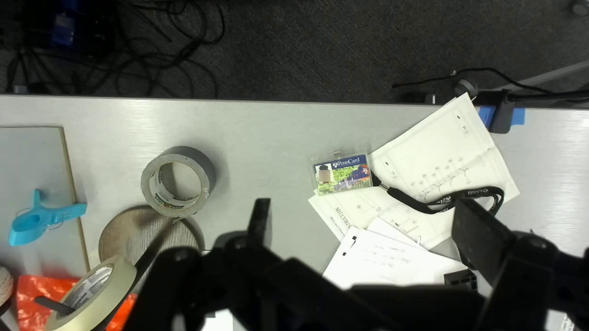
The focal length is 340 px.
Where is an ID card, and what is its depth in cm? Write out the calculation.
Position in the image: (343, 175)
Endpoints: (315, 178), (369, 170)
Apparent size = √((369 - 315)² + (178 - 170)²) = 55 px
Real size ≈ 8.8 cm
Depth = focal length · real size / apparent size = 340 · 8.8 / 55 = 54.4 cm
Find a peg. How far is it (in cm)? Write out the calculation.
Position in the image: (53, 304)
Endpoints: (35, 297), (71, 312)
Apparent size = √((71 - 35)² + (312 - 297)²) = 39 px
Real size ≈ 4.2 cm
Depth = focal length · real size / apparent size = 340 · 4.2 / 39 = 36.6 cm
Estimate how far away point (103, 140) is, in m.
0.539
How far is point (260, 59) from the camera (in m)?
1.249
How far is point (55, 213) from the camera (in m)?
0.519
